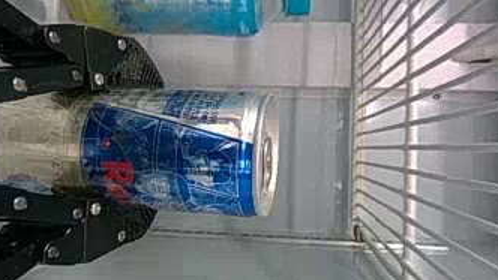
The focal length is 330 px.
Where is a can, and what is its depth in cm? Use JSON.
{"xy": [176, 151], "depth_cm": 12.4}
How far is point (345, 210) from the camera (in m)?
0.422
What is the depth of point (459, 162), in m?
0.406
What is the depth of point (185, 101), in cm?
13.3
